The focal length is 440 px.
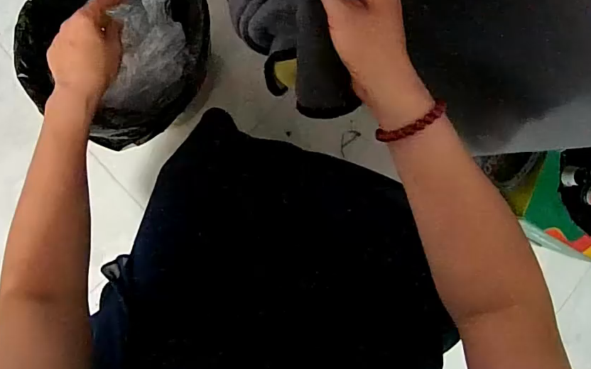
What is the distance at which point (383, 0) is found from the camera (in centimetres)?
29.4

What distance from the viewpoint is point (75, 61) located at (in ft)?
1.21

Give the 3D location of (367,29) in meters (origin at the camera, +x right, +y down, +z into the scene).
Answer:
(0.053, -0.109, 0.297)

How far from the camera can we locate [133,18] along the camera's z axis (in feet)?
1.78

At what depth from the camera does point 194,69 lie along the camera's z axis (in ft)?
1.66

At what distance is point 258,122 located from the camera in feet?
2.61

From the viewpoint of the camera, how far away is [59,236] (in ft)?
1.09

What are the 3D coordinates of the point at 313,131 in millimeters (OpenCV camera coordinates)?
(33, -97, 802)

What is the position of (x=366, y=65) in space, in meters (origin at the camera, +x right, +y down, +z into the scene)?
(0.053, -0.084, 0.305)

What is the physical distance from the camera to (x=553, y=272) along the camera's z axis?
90.9cm

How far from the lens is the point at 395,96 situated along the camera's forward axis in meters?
0.31

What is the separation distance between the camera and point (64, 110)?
355mm
